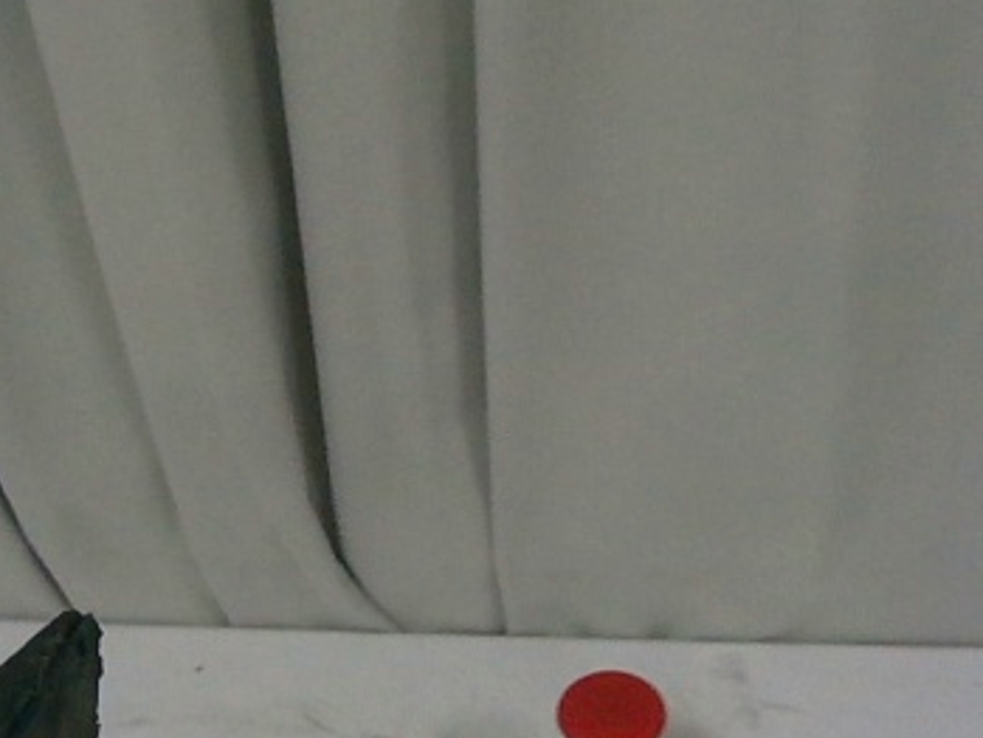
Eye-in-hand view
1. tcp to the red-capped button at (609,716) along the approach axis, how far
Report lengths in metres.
0.20
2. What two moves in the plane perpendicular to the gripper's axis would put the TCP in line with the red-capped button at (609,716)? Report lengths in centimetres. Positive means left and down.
(-6, 23)
